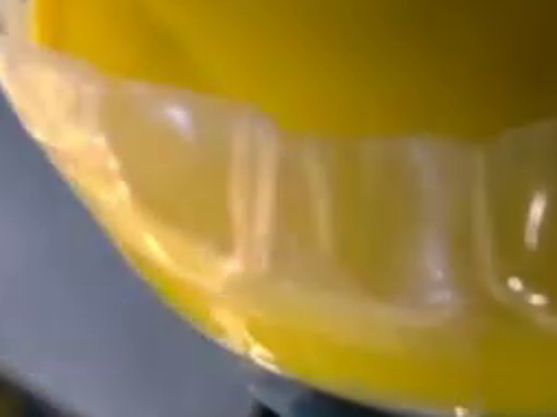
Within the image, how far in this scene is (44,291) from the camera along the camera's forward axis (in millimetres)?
362

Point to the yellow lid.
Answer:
[503,103]

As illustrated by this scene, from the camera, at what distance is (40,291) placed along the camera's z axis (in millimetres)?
363

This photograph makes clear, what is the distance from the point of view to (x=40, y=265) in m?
0.372

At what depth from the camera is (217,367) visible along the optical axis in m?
0.314

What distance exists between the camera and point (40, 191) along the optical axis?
1.326 ft

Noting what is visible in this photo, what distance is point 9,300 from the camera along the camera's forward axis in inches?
14.30

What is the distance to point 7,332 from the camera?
0.352 m

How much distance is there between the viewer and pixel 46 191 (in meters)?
0.403
